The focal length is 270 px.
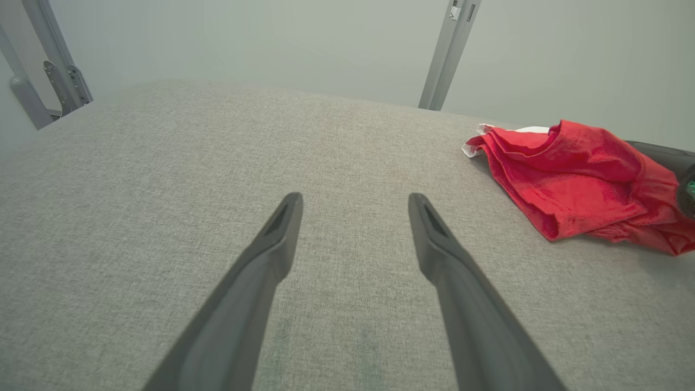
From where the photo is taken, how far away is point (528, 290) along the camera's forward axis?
17.6 centimetres

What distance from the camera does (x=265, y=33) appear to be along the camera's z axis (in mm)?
594

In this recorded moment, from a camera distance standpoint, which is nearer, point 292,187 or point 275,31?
point 292,187

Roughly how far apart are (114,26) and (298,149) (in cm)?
68.0

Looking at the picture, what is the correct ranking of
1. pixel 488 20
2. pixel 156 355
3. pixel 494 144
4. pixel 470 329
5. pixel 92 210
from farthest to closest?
pixel 488 20, pixel 494 144, pixel 92 210, pixel 156 355, pixel 470 329

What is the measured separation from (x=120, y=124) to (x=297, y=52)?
0.454m

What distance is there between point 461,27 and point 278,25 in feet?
1.349

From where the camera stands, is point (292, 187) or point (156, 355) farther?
point (292, 187)

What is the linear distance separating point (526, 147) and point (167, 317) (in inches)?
11.57

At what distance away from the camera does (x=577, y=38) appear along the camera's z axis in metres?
0.590

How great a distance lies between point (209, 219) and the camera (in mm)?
186

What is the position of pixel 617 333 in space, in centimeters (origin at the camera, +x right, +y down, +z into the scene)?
(17.4, 9.4, 16.0)

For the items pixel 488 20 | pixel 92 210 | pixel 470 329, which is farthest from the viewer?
pixel 488 20

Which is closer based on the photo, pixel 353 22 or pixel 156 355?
pixel 156 355

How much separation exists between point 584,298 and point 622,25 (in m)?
0.756

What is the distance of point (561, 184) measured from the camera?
0.227m

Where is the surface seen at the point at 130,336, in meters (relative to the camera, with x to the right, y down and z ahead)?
(-0.112, 0.076, 0.130)

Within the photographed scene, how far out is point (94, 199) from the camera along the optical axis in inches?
7.39

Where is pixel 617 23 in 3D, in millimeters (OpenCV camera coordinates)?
(616, -377, 561)

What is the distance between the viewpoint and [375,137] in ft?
0.961

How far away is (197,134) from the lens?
10.21 inches

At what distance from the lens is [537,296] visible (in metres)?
0.173

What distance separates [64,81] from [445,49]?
100.0cm
